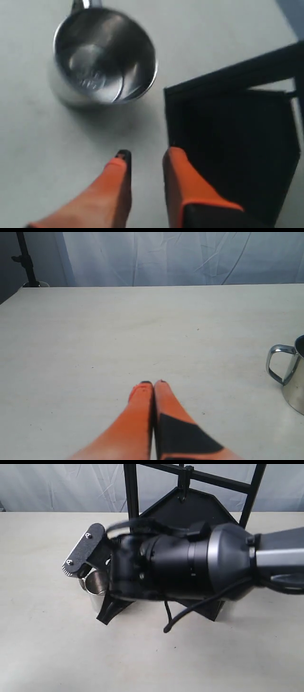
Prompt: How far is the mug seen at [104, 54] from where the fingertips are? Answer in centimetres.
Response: roughly 15.0 centimetres

